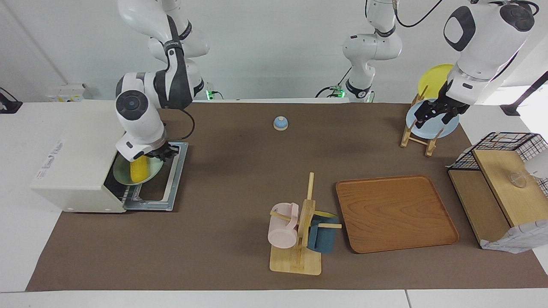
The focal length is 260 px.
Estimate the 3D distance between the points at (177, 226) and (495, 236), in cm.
106.5
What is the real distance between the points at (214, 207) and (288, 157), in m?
0.348
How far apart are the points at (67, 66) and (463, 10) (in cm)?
214.3
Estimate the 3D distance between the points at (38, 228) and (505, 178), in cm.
153.6
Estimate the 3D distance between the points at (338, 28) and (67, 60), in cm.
173.9
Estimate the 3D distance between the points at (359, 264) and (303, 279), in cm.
18.6
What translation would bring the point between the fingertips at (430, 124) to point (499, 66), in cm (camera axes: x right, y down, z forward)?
2.0, -10.5, -22.7
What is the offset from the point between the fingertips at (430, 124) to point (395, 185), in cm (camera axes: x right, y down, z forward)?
-2.2, 20.9, 18.0
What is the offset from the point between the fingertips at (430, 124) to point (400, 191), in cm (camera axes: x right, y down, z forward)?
-1.1, 22.8, 16.6
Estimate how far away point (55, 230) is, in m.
0.874
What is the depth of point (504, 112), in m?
1.254
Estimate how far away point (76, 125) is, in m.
0.873
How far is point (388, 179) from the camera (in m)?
1.002
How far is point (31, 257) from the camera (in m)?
0.826
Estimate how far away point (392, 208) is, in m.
0.938
